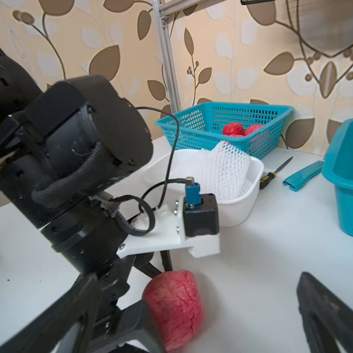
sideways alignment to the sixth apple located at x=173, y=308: left: 2.3 cm
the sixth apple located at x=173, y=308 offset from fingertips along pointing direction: 6.3 cm
